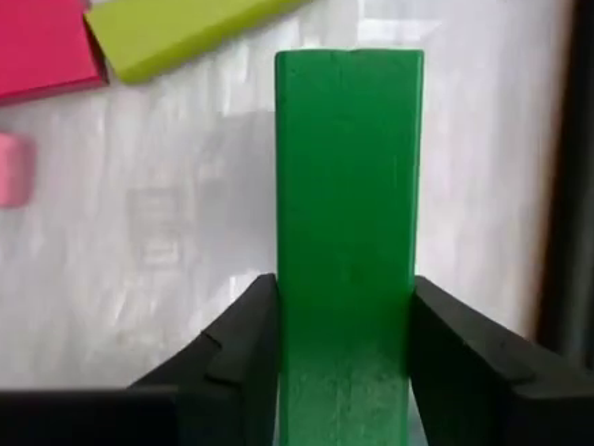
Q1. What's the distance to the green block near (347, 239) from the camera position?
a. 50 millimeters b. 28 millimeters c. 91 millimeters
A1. c

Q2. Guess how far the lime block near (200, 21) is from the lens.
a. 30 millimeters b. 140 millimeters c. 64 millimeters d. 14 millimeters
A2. b

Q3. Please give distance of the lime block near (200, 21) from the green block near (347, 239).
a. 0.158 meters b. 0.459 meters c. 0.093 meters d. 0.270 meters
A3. c

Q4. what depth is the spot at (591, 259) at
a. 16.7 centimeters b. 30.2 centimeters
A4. a

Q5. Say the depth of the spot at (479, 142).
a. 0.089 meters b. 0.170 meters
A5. b

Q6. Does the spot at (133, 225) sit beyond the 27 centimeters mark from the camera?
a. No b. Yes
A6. a

